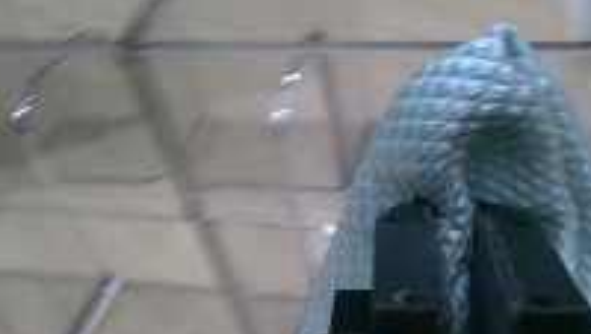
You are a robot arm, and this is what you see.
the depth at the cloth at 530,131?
approximately 9.6 cm
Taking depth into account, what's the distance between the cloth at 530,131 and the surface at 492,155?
approximately 0.7 cm
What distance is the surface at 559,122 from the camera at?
approximately 9.7 cm
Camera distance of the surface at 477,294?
approximately 8.9 cm
